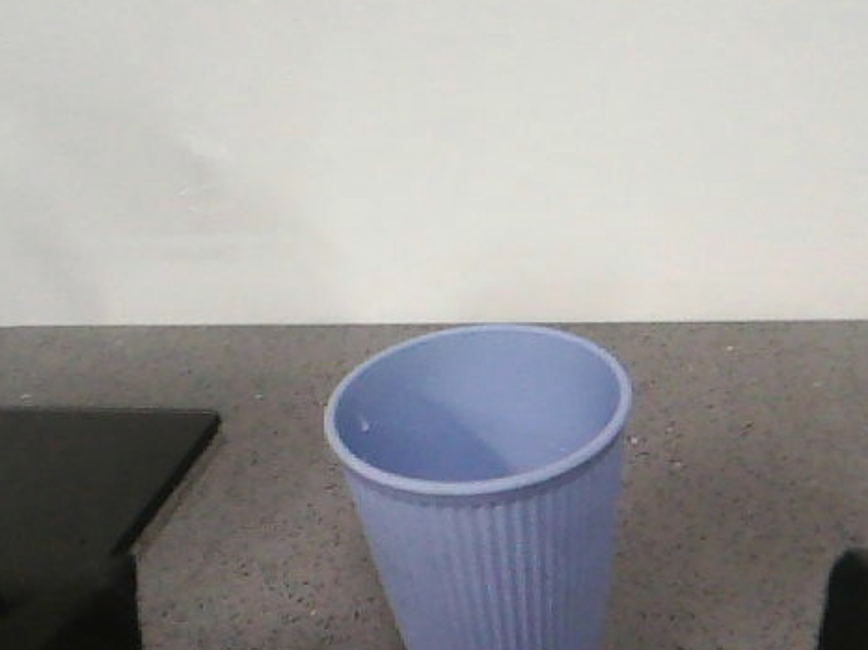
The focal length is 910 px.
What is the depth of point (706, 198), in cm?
48.1
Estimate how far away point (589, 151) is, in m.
0.477
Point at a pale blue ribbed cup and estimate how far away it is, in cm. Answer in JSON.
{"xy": [475, 436], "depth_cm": 29.2}
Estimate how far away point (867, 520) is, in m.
0.350
